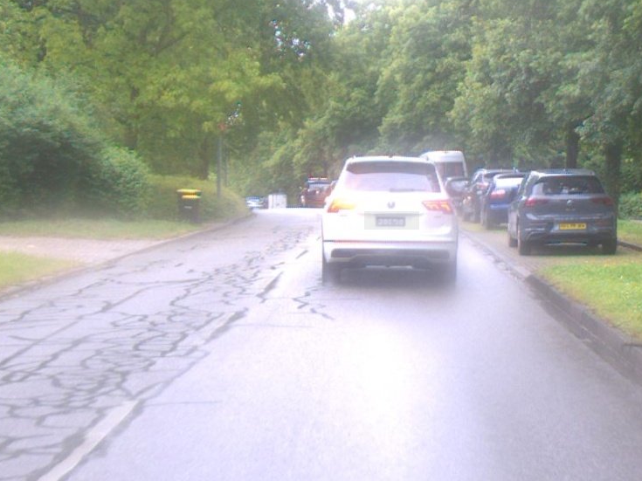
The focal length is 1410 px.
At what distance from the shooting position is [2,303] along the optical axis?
17976 mm

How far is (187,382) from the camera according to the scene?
10.2m

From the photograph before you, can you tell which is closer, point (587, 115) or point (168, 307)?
point (168, 307)

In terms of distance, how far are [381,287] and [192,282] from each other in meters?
3.31

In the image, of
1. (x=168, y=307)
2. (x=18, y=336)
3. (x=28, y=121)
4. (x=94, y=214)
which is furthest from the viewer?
(x=94, y=214)

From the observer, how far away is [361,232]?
1778 cm

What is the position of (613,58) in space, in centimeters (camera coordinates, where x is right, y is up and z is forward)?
(871, 516, 4138)

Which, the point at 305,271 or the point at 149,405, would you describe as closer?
the point at 149,405

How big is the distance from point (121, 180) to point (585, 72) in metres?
14.2

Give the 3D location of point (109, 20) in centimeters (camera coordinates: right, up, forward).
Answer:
(-728, 723, 4874)

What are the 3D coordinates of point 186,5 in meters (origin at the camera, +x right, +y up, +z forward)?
(-4.14, 6.88, 43.34)

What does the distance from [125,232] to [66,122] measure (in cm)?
470

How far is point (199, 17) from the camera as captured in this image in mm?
43466

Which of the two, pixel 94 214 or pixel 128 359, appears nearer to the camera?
pixel 128 359

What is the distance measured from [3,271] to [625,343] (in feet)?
38.2

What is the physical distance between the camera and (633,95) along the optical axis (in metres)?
39.7

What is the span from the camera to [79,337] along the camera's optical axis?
1372 cm

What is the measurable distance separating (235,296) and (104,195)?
21.7m

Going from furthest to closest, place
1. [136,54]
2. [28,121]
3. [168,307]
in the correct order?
[136,54] > [28,121] > [168,307]

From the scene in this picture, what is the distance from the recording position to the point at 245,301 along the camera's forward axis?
16.6 metres

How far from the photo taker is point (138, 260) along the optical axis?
85.0 feet

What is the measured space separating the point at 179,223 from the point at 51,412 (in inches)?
1172

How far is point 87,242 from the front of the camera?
1203 inches
